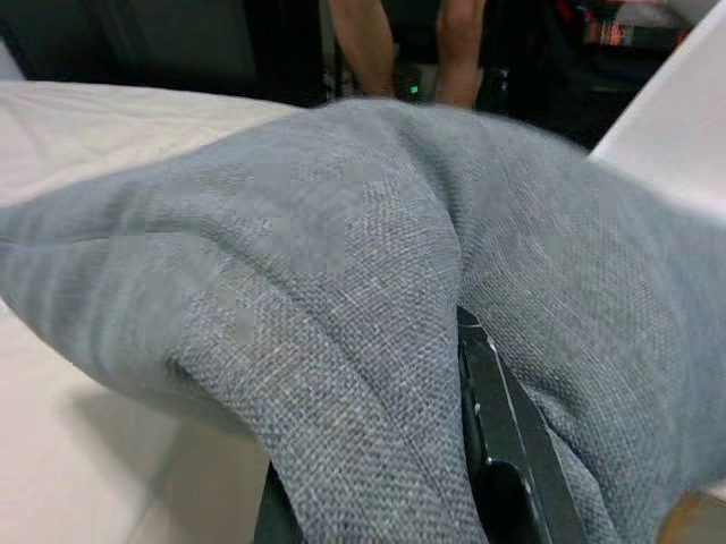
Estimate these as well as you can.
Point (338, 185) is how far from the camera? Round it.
Looking through the camera, point (338, 185) is about 9 cm away.
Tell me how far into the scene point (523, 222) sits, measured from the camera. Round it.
Point (523, 222) lies at roughly 12 cm from the camera.
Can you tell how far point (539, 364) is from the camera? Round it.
From the viewpoint of this photo, point (539, 364) is 9 cm away.
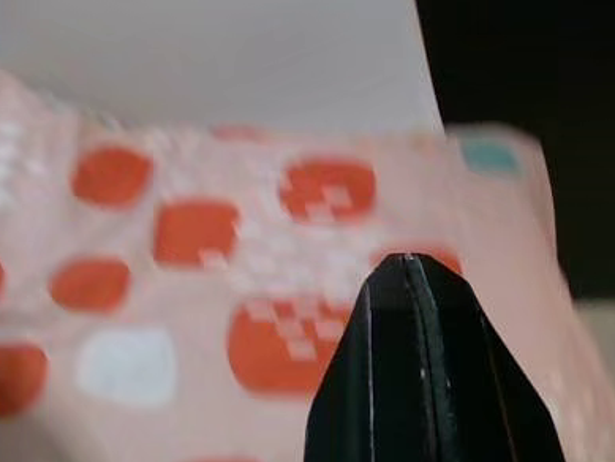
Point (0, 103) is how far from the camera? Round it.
Looking through the camera, point (0, 103) is about 50 cm away.
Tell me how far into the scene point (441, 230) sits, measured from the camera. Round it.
Point (441, 230) lies at roughly 44 cm from the camera.
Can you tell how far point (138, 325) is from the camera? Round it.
From the viewpoint of this photo, point (138, 325) is 42 cm away.
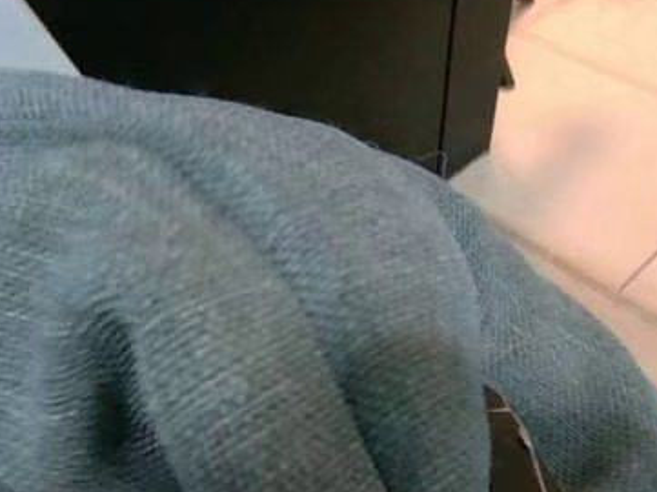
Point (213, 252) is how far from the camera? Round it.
Looking through the camera, point (213, 252) is about 7 cm away.
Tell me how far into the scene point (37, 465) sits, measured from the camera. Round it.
Point (37, 465) lies at roughly 7 cm from the camera.
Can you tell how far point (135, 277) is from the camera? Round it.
From the viewpoint of this photo, point (135, 277) is 7 cm away.
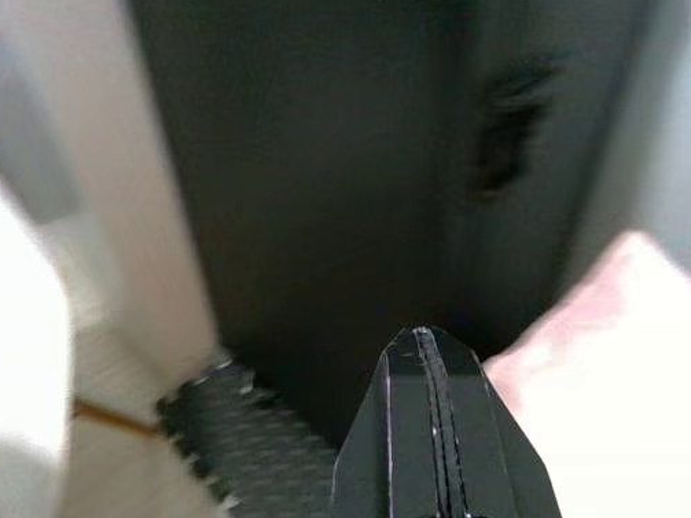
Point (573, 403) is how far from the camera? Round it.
Looking through the camera, point (573, 403) is about 39 cm away.
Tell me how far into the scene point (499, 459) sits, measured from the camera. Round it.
Point (499, 459) lies at roughly 7 cm from the camera.
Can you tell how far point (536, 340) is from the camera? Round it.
From the viewpoint of this photo, point (536, 340) is 44 cm away.
